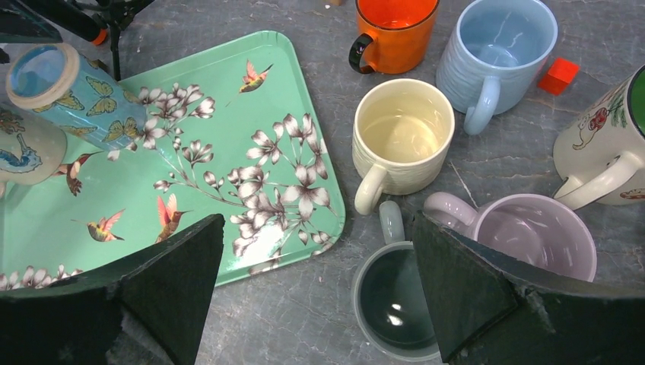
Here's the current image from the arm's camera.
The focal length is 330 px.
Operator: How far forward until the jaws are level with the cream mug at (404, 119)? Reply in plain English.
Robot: Only counting the approach direction, the cream mug at (404, 119) is forward of the fingertip plane by 8.6 inches.
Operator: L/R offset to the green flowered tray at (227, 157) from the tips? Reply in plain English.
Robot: The left/right displacement of the green flowered tray relative to the tool tip is 4.5 inches left.
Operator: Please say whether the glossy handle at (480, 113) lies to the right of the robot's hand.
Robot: yes
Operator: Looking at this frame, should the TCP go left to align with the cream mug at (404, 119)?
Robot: no
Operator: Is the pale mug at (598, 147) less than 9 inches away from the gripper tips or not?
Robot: no
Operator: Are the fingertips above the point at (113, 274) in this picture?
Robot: Yes.
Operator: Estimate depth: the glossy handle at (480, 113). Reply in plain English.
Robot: The camera is separated from the glossy handle at (480, 113) by 12.4 inches.
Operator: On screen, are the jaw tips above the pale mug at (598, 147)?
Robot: No.
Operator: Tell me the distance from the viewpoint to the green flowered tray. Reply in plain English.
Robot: Measured from the camera, the green flowered tray is 16.1 inches away.
